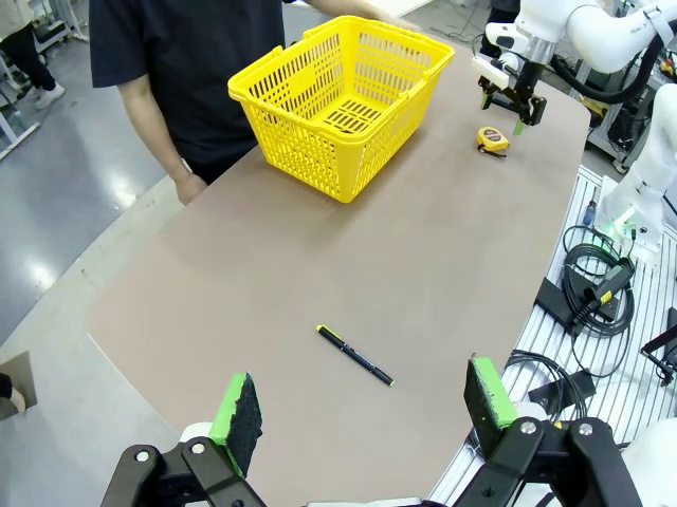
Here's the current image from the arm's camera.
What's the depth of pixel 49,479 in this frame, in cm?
106.1 cm.
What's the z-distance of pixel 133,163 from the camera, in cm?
200.8 cm.
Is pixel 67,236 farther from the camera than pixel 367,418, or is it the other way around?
Pixel 67,236.
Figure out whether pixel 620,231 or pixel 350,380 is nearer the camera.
Pixel 350,380.
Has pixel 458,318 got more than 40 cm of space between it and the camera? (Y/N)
Y.
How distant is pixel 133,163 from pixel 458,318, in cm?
210.8 cm.
